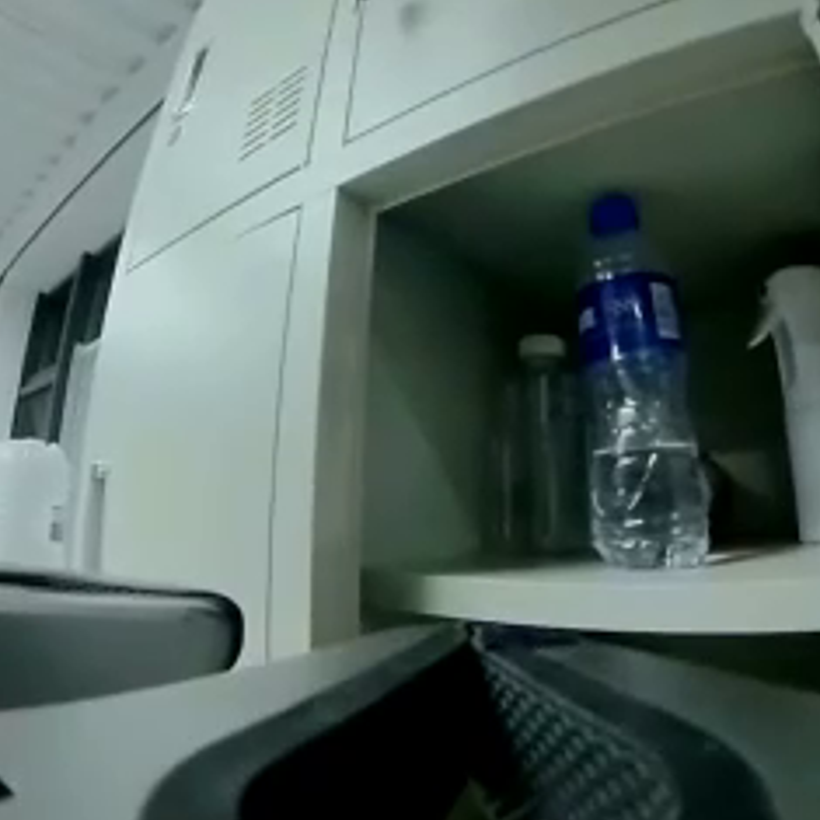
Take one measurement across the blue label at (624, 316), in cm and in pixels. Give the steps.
Actual span ~ 5.6 cm
Edges: (580, 322), (677, 311)
Apparent span = sqrt((677 - 580)**2 + (322 - 311)**2) = 98 px
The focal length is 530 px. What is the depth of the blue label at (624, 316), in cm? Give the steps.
Depth = focal length * actual span / apparent span = 530 * 5.6 / 98 = 30.3 cm
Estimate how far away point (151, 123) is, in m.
1.71
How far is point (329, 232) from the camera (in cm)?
27.1
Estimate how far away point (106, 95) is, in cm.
183.8
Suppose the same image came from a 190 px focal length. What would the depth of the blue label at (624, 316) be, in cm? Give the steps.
Depth = focal length * actual span / apparent span = 190 * 5.6 / 98 = 10.9 cm
